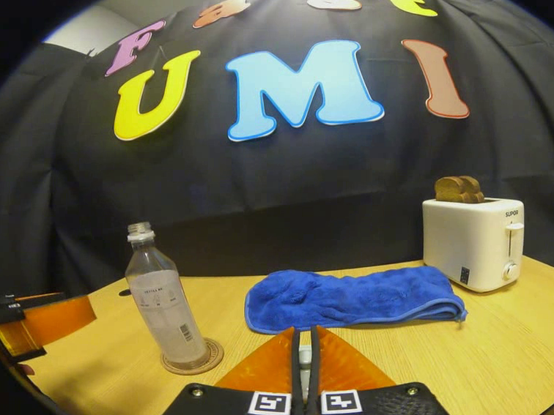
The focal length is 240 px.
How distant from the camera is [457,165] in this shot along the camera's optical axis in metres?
0.447

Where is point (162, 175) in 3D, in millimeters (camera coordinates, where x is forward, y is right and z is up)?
(571, -308, 103)

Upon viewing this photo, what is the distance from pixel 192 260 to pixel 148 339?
31.6 cm

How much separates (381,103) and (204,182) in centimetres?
48.0

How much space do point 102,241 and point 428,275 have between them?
888 mm

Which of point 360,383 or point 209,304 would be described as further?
point 209,304

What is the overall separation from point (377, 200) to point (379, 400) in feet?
1.572

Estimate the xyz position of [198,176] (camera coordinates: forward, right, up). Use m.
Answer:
(0.551, -0.193, 0.090)

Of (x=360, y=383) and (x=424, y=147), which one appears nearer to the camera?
(x=360, y=383)

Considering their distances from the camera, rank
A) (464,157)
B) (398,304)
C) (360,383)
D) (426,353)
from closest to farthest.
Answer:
(360,383) < (426,353) < (398,304) < (464,157)

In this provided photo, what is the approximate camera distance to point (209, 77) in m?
0.563

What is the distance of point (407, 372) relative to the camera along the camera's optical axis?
0.462 ft

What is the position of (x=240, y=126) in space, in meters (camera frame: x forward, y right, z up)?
(0.531, -0.091, 0.221)

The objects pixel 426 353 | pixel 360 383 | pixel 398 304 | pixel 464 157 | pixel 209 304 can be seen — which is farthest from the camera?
pixel 464 157

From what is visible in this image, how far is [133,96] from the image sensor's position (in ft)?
1.936

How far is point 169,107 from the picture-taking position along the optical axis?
1.811 ft

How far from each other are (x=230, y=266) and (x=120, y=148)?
543mm

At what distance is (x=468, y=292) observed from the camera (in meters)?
0.252

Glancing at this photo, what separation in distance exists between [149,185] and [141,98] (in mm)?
346

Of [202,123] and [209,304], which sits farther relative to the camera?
[202,123]

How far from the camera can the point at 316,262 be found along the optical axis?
1.679ft

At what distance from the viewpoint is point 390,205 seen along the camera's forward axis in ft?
1.551

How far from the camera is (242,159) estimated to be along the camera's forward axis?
53.0 cm
